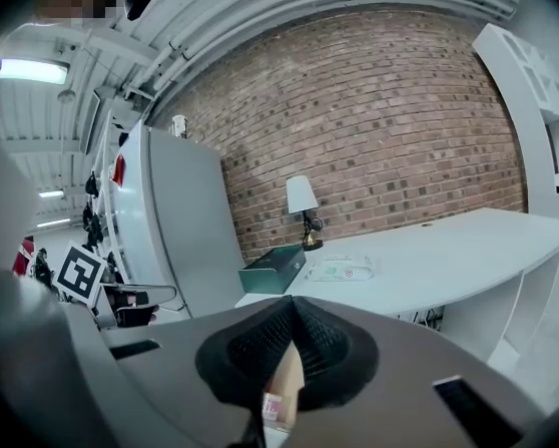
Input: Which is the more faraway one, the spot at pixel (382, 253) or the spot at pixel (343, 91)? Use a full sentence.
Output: Of the spot at pixel (382, 253) and the spot at pixel (343, 91), the one sitting further away is the spot at pixel (343, 91).
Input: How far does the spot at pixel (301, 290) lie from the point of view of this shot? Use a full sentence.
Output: Seen from the camera, the spot at pixel (301, 290) lies at a depth of 16.8 inches.
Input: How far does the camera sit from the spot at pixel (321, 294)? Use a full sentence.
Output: The camera sees the spot at pixel (321, 294) at a depth of 14.8 inches.
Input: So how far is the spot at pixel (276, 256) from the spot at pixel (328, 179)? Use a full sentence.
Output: The spot at pixel (328, 179) lies at a distance from the spot at pixel (276, 256) of about 21.6 inches.
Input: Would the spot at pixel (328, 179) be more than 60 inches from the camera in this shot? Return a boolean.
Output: False
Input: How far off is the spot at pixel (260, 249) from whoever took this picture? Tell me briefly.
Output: The spot at pixel (260, 249) sits 43.0 inches from the camera.
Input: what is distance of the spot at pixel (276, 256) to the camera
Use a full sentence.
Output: The spot at pixel (276, 256) appears at a camera distance of 24.1 inches.
